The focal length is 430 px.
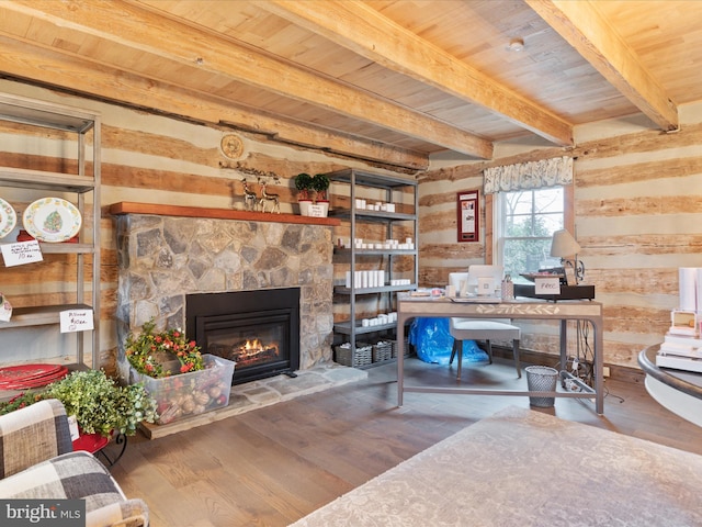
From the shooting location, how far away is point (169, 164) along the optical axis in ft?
11.9

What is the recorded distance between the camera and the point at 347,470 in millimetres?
2436

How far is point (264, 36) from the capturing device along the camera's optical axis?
2590mm

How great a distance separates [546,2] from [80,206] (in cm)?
315

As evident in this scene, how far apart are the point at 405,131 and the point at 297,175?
4.05ft

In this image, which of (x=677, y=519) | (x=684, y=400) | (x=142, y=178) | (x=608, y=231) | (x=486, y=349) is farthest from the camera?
(x=486, y=349)

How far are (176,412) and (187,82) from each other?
8.06 feet

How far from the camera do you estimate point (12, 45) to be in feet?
8.83

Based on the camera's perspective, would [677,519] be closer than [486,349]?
Yes

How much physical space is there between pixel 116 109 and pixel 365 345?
3.31 m

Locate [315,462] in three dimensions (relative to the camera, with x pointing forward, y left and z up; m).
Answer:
(2.53, 0.21, -1.18)

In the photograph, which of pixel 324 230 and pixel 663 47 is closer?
pixel 663 47

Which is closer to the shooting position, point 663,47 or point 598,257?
point 663,47

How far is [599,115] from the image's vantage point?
160 inches

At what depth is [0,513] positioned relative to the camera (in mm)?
1094

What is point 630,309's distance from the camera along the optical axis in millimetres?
4070

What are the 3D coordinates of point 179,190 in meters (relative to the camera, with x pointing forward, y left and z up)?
(3.69, 1.48, 0.63)

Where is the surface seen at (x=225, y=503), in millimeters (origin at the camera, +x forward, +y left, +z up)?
(2123, 624, -1190)

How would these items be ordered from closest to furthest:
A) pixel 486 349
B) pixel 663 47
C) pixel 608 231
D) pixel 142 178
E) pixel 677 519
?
pixel 677 519 → pixel 663 47 → pixel 142 178 → pixel 608 231 → pixel 486 349

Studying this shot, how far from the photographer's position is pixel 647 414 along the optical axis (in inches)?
127

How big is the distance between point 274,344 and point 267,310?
1.23 feet

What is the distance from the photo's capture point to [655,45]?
8.93 feet

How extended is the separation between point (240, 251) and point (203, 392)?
1242 millimetres
